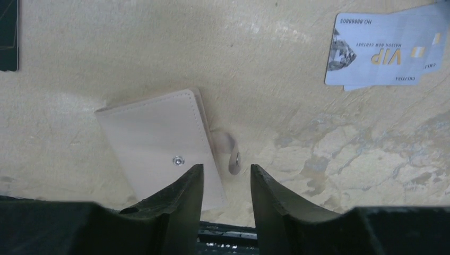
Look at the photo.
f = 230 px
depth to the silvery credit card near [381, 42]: 18.1 centimeters
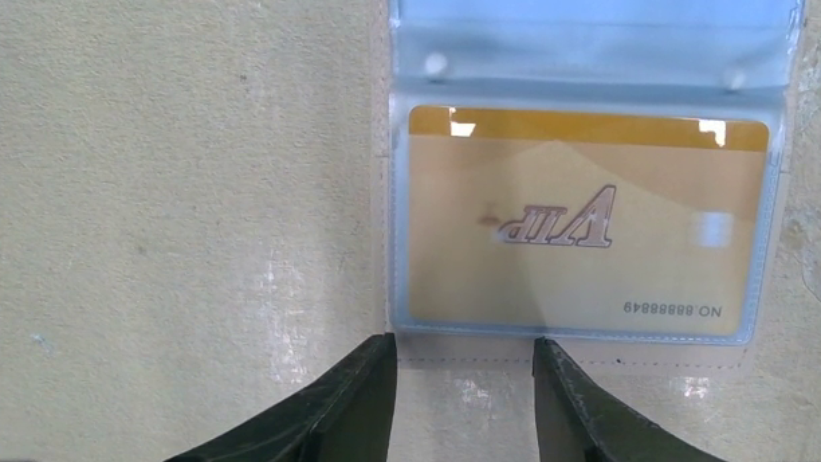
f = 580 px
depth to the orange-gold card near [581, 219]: 14.6 centimeters
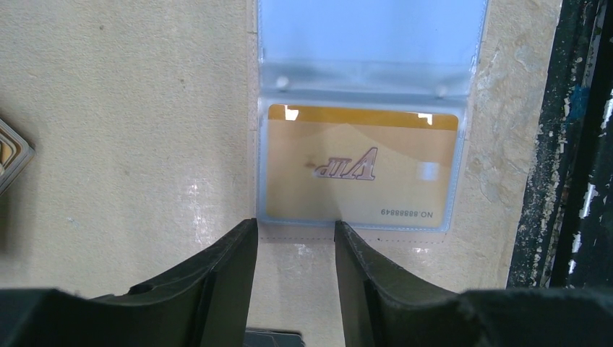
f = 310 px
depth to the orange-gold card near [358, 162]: 15.1 centimeters
